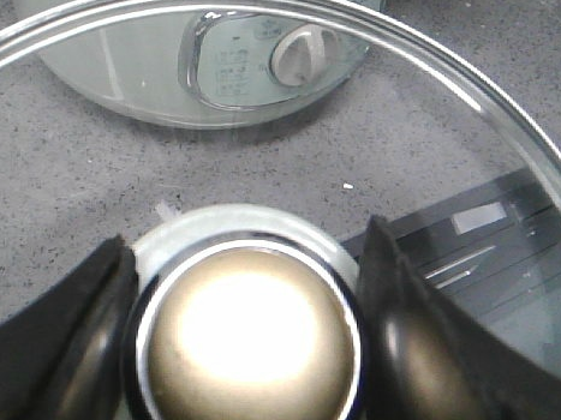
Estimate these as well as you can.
Of the spot at x=364, y=351 and the spot at x=395, y=136, is the latter farther from the camera? (Y/N)
Y.
Give an estimate of the distance between the spot at x=296, y=58 and the spot at x=66, y=250. A rough figure will do.
16cm.
How far off is the spot at x=368, y=341 from whoever took this picture? A rough figure will do.
11cm.
Tell me the distance from the camera to the spot at x=224, y=202. A rough figure will do.
35cm.
ok so the spot at x=460, y=72 and the spot at x=296, y=58, which one is further away from the camera in this shot
The spot at x=296, y=58.
The spot at x=66, y=250 — depth? A rough figure will do.
33cm.
Measure the straight-line distance from the spot at x=368, y=341 to the spot at x=395, y=136. A rough figure will do.
30cm.
